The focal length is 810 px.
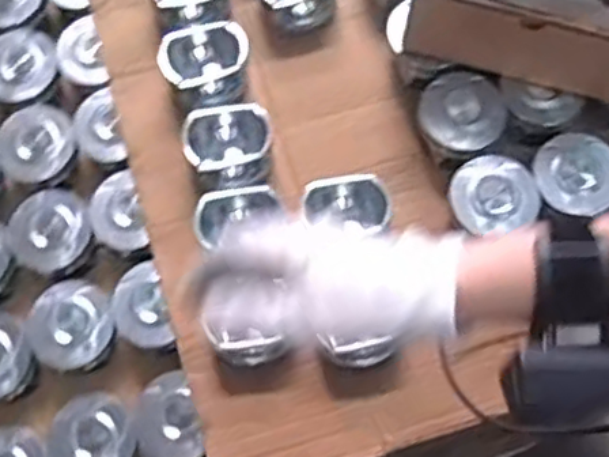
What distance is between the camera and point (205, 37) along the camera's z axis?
747 millimetres

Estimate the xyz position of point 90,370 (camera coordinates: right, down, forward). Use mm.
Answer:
(-195, 129, 739)

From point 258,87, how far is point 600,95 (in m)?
0.30

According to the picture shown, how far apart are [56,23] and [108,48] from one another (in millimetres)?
99

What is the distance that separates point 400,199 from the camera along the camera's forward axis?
0.73 meters

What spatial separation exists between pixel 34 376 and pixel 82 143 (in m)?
0.22

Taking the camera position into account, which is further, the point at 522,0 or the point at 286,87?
the point at 286,87

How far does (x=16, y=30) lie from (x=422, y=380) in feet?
1.71

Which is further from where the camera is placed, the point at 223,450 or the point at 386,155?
the point at 386,155

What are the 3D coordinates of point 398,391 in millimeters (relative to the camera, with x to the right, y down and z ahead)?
(78, 134, 673)

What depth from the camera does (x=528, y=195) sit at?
68.9cm

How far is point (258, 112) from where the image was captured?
0.71 m

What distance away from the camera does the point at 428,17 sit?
0.72 m

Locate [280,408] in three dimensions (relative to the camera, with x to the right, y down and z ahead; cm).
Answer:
(-2.0, 15.0, 67.9)

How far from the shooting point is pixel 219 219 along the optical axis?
0.70m

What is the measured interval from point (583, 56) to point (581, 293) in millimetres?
375

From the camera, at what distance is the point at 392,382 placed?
2.208 feet

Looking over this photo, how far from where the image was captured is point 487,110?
27.98 inches

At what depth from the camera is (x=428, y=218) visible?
0.72m

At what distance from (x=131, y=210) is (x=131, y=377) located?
15.4 centimetres

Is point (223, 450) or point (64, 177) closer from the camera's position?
point (223, 450)
